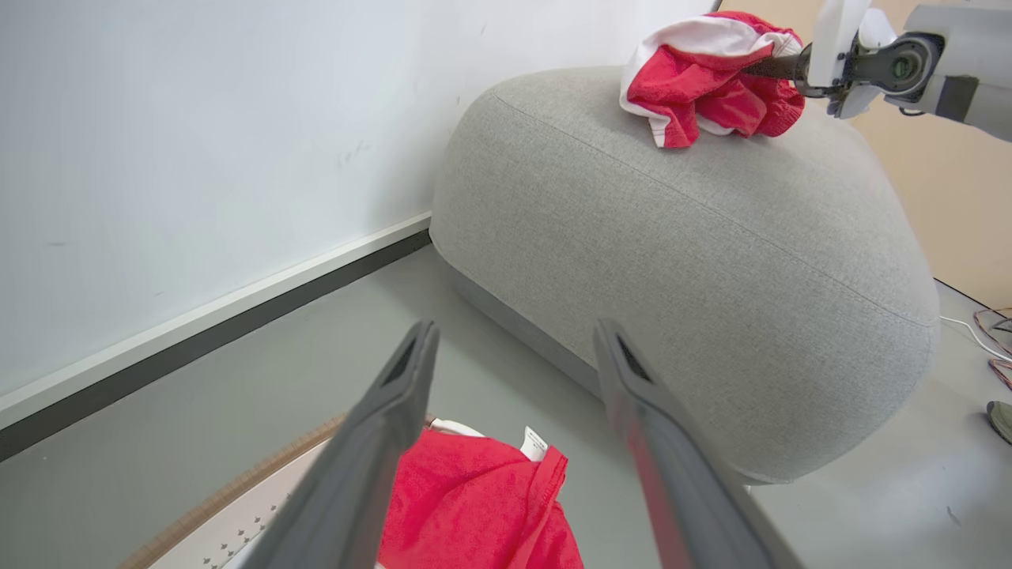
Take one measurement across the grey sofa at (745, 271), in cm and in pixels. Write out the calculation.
Real size ≈ 53.0 cm
Edge pixels: (467, 109), (924, 376)
Size in pixels = sqrt((924 - 467)^2 + (376 - 109)^2) = 529 px
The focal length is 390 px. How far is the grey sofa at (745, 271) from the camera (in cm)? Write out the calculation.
Depth = focal length * real size / size in pixels = 390 * 53.0 / 529 = 39.1 cm
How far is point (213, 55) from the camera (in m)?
0.313
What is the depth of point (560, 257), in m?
0.428
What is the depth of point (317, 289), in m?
0.568
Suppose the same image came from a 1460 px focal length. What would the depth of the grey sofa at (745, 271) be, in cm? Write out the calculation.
Depth = focal length * real size / size in pixels = 1460 * 53.0 / 529 = 146.3 cm
